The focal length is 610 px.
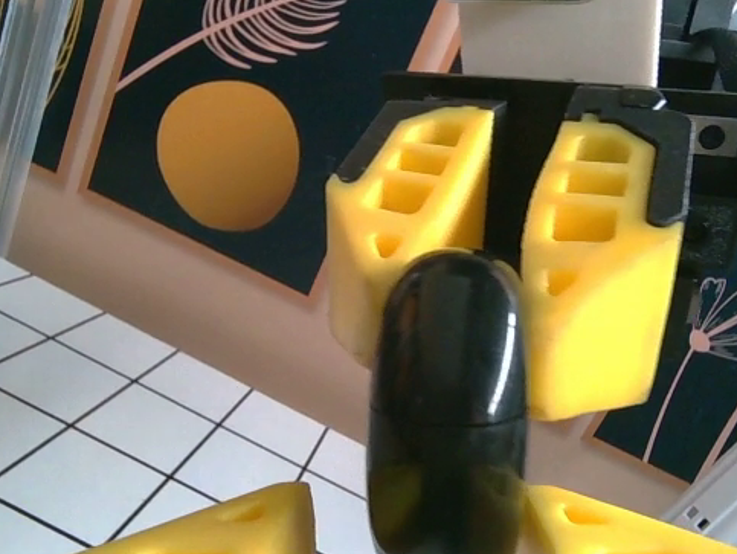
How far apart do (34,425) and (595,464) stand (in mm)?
615

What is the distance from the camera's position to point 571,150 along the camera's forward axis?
0.119 m

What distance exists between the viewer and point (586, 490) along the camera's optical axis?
74.1 cm

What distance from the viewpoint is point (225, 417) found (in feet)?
2.126

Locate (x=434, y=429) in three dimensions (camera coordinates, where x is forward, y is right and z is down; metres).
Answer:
(0.069, 0.008, 0.018)

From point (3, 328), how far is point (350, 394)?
387mm

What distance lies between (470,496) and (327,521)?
540 mm

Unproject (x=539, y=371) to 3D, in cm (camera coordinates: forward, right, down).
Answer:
(8.6, 2.5, 1.4)

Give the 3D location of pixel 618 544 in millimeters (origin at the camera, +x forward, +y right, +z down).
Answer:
(68, 30, 32)

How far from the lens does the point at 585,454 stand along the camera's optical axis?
0.730m

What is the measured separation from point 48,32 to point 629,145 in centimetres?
77.9

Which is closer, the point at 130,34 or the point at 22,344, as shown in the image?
the point at 22,344

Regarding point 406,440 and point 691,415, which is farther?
point 691,415

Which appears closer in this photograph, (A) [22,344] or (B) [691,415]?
(A) [22,344]

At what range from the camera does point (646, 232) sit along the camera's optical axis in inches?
3.82

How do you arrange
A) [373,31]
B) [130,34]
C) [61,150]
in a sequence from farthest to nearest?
[61,150], [130,34], [373,31]

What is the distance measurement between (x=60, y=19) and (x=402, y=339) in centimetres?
79.8

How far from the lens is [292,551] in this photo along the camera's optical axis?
0.076 metres

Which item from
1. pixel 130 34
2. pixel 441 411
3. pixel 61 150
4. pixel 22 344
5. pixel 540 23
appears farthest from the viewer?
pixel 61 150

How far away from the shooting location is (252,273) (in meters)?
0.761

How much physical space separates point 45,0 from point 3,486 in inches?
21.10

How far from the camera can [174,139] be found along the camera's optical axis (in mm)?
740

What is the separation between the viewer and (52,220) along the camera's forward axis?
791mm
